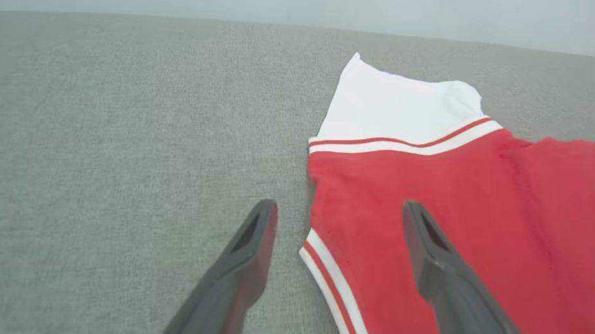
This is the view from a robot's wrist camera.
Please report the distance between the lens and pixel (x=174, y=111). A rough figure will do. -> 23 centimeters
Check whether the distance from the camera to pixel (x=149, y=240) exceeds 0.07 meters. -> yes
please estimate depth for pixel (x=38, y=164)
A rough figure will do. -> 19 centimeters
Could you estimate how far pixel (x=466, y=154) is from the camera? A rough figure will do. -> 23 centimeters
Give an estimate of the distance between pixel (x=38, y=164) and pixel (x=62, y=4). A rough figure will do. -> 39 centimeters
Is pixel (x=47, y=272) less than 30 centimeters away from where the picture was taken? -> yes
